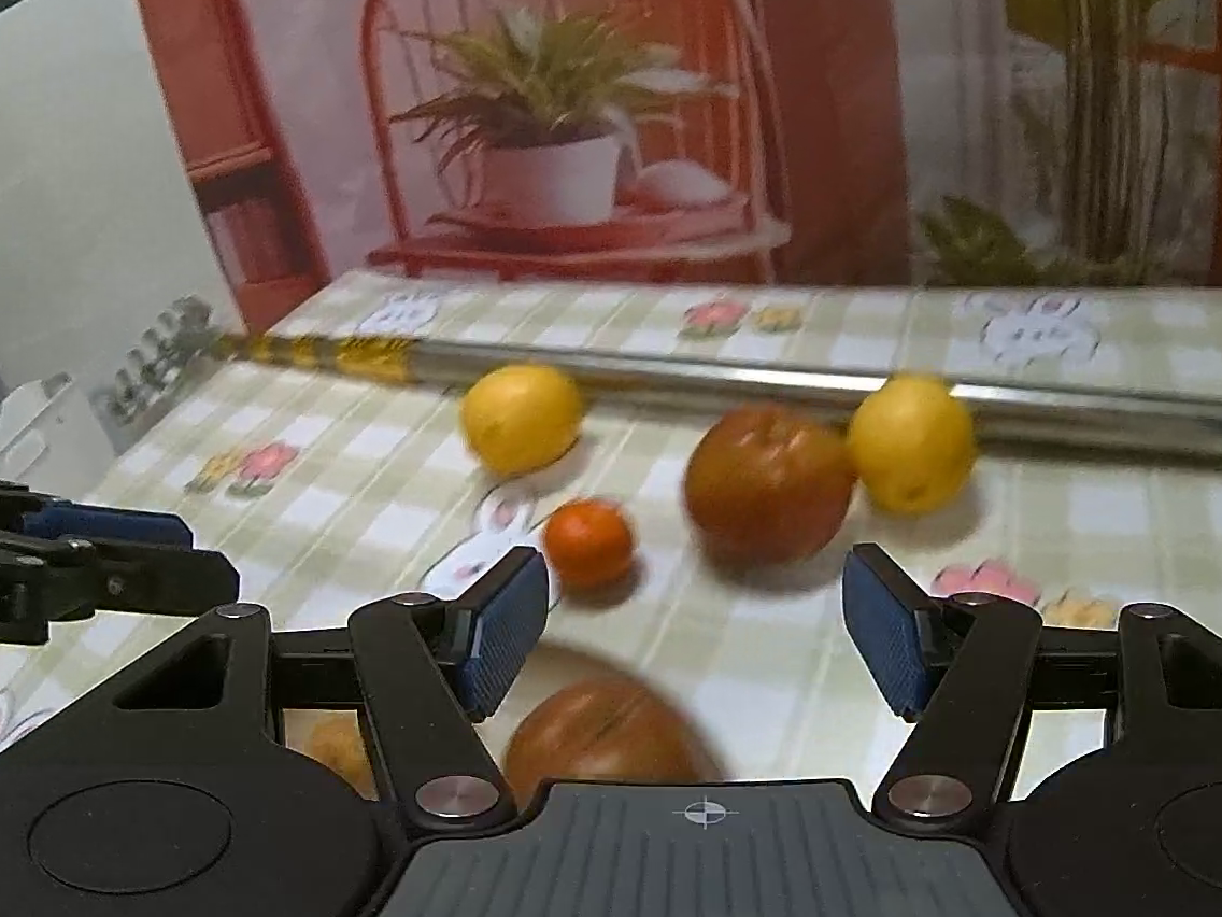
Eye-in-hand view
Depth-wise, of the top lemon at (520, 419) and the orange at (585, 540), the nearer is the orange.
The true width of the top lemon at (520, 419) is 6cm.
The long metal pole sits 35cm from the camera.
